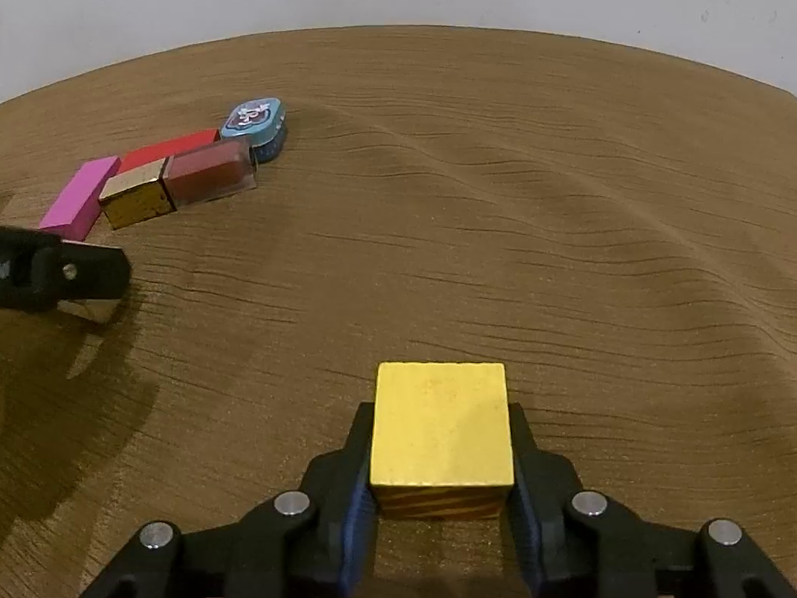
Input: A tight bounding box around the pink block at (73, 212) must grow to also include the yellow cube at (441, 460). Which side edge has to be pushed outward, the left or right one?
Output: right
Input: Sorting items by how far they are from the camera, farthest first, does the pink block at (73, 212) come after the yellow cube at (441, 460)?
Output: no
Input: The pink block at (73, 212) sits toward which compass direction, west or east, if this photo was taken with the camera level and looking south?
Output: east
